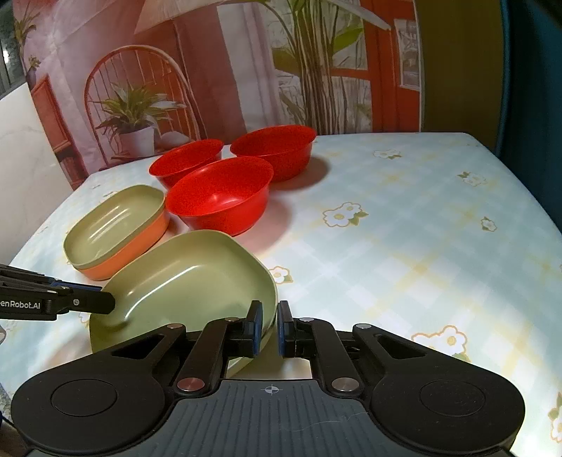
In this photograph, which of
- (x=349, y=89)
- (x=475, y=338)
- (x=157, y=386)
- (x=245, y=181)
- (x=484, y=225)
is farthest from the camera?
(x=349, y=89)

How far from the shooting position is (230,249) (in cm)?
20.3

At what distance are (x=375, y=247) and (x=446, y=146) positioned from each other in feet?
1.009

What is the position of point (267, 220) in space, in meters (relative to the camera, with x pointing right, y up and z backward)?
(-0.002, 0.027, -0.289)

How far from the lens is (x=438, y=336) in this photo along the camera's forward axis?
148 millimetres

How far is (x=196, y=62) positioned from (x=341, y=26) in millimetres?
326

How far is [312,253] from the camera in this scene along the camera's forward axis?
237 millimetres

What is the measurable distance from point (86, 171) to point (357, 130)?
0.935 meters

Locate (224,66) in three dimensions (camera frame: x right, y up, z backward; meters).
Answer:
(-0.099, 0.394, -0.477)

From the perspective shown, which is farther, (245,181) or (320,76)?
(320,76)

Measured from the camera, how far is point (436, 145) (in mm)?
365

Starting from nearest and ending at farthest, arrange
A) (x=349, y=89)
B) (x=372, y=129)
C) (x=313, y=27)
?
(x=313, y=27) < (x=349, y=89) < (x=372, y=129)

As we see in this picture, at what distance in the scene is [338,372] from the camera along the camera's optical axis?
0.060m

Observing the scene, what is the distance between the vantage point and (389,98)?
0.434 m

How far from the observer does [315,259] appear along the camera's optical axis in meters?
0.231

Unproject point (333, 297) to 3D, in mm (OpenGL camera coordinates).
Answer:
(50, -41, -198)

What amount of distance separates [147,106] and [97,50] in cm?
26.2

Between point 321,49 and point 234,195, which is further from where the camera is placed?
point 321,49

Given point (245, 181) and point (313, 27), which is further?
point (313, 27)

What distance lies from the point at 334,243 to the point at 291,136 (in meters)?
0.215

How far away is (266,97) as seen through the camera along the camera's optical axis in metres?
0.514

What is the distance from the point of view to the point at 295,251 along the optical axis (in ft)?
0.799

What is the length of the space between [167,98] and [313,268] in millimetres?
590
